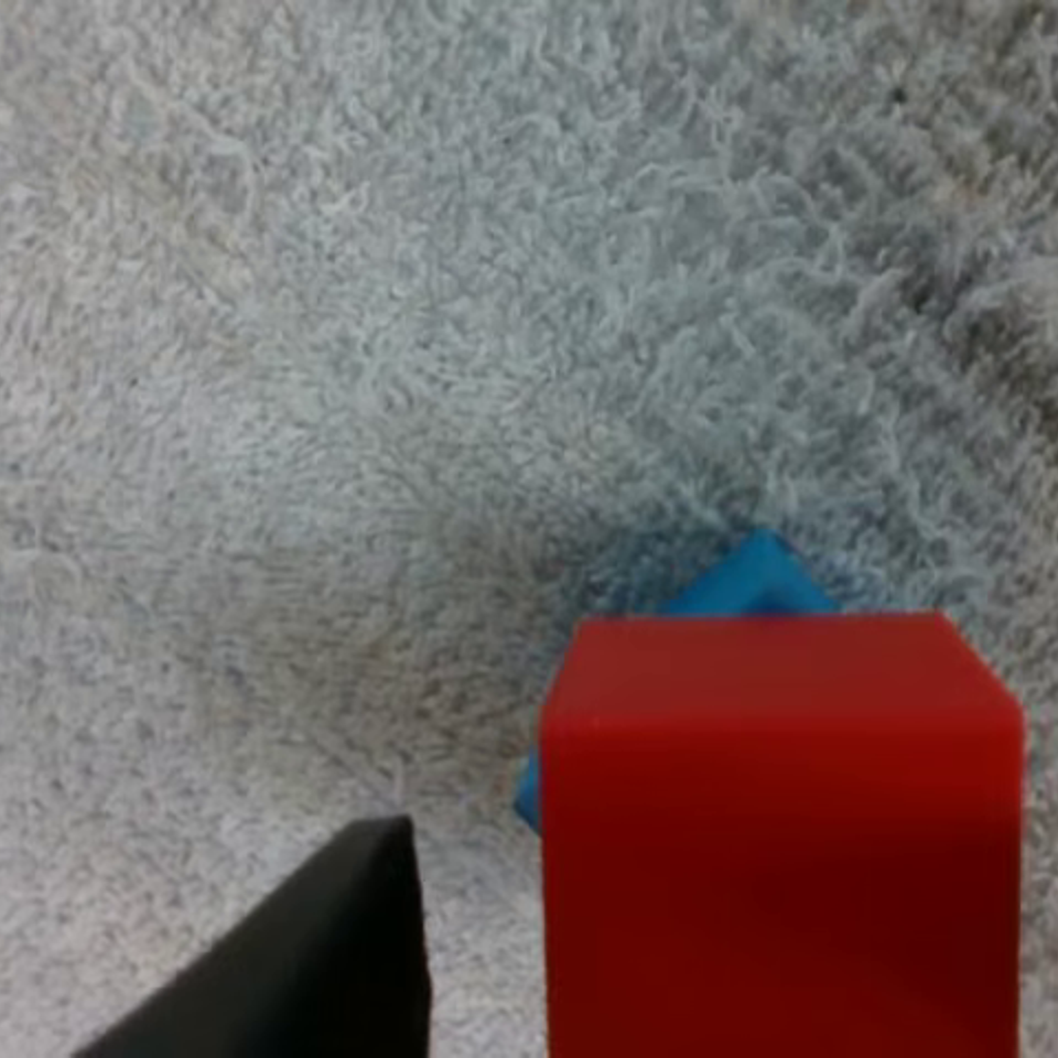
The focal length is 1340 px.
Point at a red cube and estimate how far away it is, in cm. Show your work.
Position in the image: (785, 794)
Opposite edges: (545, 836), (1019, 836)
Span in the image = 1019 − 545 = 474 px
Actual span ≈ 3.3 cm
Depth = focal length × actual span / span in the image = 1340 × 3.3 / 474 = 9.3 cm
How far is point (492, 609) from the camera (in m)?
0.182
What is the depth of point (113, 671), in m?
0.185
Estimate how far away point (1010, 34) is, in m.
0.163
